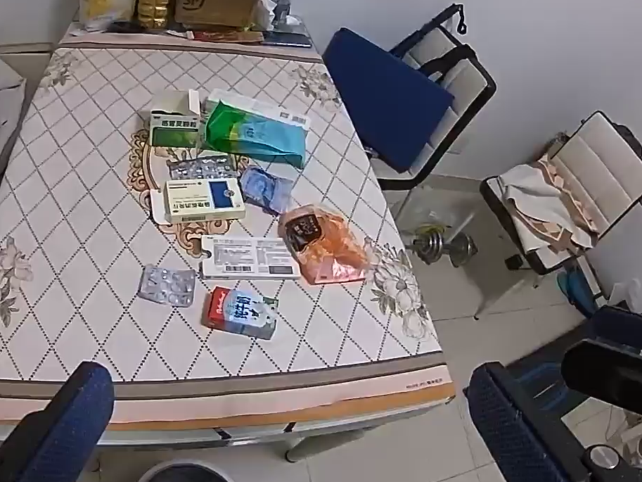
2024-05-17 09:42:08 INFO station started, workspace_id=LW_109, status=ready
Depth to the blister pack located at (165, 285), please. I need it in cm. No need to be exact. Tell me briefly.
Maybe 46 centimetres.
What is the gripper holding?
The gripper isn't holding anything.
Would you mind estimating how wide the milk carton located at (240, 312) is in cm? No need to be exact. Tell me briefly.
5 centimetres or so.
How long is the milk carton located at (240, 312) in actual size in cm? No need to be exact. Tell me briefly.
I'd say 7 centimetres.
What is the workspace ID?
LW_109
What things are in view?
A table with a patterned cloth, small boxes, blister packs, a green and blue packet, an orange packet, a small carton, two chairs and a dumbbell are in view.
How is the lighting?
Bright and fairly even
